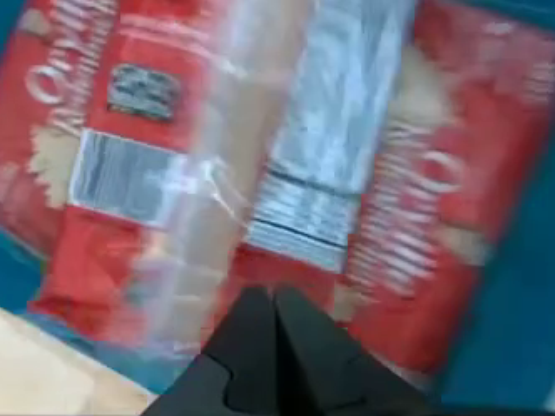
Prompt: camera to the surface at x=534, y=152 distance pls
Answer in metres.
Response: 0.209 metres.

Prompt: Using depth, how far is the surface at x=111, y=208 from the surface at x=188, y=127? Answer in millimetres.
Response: Approximately 41 millimetres.

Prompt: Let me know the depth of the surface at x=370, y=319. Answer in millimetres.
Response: About 209 millimetres from the camera.

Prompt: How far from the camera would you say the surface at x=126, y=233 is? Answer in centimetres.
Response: I'd estimate 19.3 centimetres.

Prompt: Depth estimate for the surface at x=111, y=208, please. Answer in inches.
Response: I'd estimate 7.6 inches.

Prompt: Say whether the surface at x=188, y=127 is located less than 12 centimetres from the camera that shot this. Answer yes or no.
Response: no

